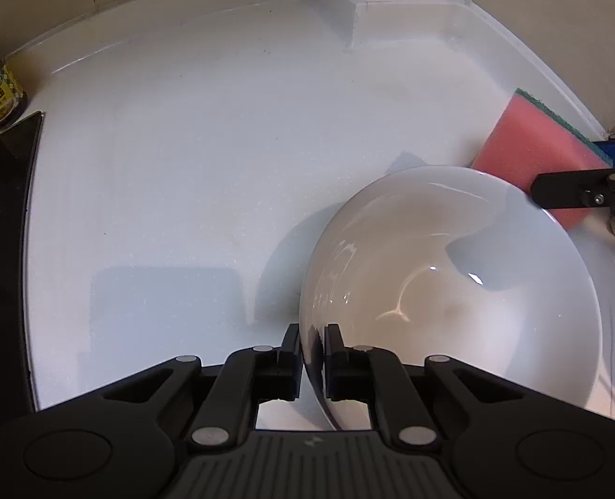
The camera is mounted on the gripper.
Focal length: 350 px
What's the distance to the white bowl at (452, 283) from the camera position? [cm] 16.8
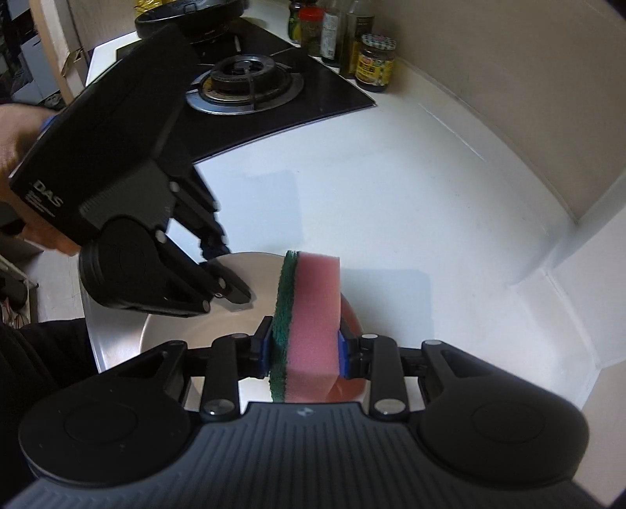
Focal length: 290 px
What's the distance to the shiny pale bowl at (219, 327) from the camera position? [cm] 24.2
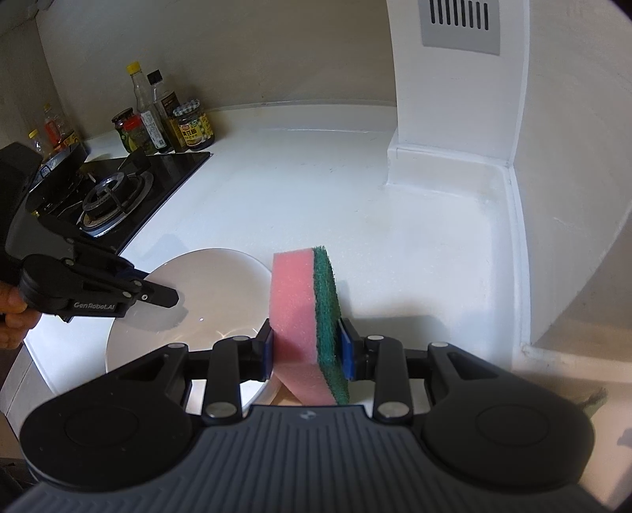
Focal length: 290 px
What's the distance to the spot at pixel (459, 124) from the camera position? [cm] 26.2
